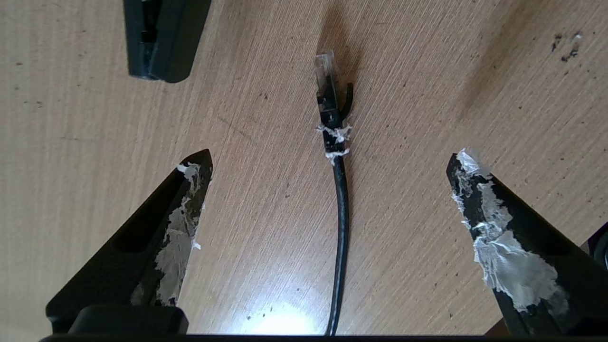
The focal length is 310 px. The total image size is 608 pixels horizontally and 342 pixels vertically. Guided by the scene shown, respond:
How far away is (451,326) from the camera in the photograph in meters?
0.192

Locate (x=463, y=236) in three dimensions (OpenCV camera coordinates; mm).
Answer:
(86, 33, 165)

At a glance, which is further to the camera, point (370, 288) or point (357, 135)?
point (370, 288)

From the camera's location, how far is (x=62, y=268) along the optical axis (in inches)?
9.15

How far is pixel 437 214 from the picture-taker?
161mm

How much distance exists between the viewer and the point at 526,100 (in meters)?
0.132

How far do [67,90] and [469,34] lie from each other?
0.198m

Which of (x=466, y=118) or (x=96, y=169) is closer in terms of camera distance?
(x=466, y=118)

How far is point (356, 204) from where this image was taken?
16.5 centimetres

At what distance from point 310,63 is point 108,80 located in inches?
4.16

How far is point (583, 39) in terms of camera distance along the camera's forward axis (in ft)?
0.391

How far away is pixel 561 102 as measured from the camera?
130 millimetres

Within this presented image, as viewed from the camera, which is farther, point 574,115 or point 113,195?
point 113,195

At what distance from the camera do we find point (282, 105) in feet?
0.491

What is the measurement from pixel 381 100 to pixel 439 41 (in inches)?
1.29

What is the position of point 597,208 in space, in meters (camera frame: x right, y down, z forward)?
(0.140, 0.016, 0.146)

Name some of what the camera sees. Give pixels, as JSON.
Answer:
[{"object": "ethernet cable", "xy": [341, 199]}]

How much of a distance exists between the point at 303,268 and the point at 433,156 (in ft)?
0.334
